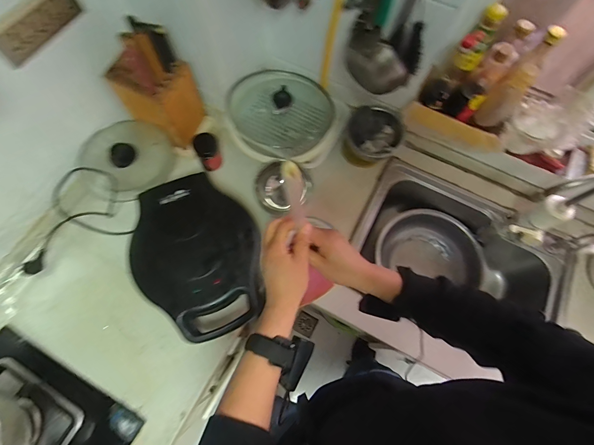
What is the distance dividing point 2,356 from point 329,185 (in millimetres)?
932

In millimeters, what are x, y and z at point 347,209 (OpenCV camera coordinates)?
(157, -42, 947)

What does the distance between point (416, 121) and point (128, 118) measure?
82.1 cm

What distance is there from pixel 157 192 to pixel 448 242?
35.74 inches

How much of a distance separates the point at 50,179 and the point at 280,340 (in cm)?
77.2

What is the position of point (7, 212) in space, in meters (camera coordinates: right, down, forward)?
(-0.720, -0.025, 0.760)

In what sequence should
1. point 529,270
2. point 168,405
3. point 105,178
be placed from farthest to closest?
point 529,270
point 105,178
point 168,405

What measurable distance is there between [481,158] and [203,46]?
81.2cm

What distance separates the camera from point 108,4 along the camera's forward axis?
703 millimetres

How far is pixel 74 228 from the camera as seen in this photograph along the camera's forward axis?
831mm

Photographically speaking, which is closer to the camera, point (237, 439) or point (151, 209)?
point (237, 439)

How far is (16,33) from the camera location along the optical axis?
1.875 ft

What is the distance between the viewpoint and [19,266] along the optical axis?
79.2 centimetres

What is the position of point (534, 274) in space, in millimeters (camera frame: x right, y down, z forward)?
(697, 154, 896)

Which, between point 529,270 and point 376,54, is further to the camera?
point 529,270

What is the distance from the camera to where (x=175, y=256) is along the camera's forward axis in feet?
2.289

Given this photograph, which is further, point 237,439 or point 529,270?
point 529,270

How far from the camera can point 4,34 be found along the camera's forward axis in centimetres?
55.8

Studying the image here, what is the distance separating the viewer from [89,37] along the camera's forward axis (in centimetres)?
70.6

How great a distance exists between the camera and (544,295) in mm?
910

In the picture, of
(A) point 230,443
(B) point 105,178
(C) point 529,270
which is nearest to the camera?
(A) point 230,443

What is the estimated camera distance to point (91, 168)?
0.791 metres

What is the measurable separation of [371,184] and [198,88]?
0.592 meters
